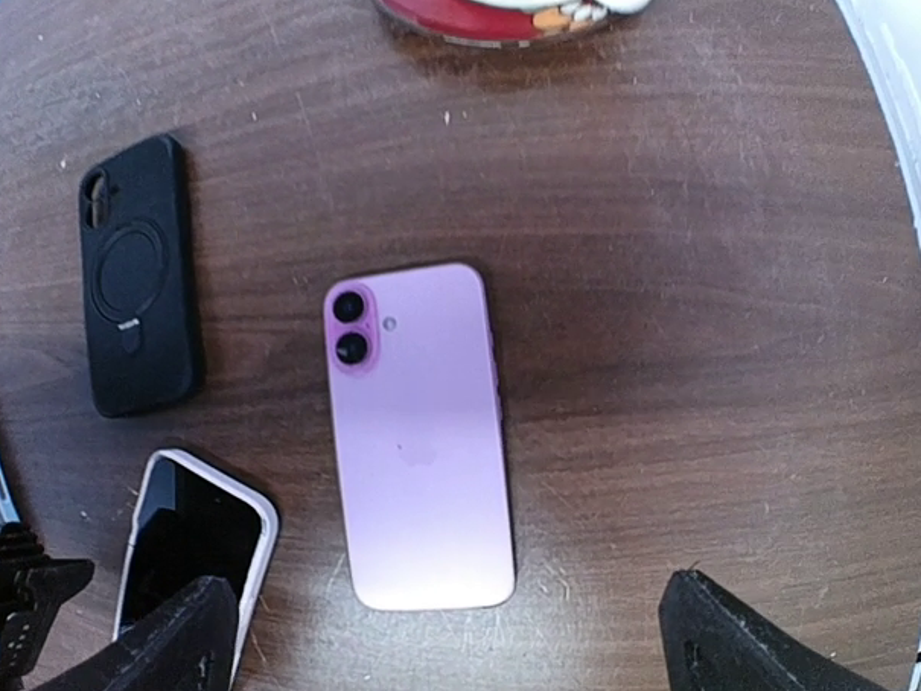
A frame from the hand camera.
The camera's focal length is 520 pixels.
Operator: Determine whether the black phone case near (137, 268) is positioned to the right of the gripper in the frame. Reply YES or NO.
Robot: NO
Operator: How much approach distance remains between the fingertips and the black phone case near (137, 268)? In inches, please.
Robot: 6.6
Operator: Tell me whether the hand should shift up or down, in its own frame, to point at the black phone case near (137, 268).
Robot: up
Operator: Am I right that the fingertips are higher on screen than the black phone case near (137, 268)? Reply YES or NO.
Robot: NO
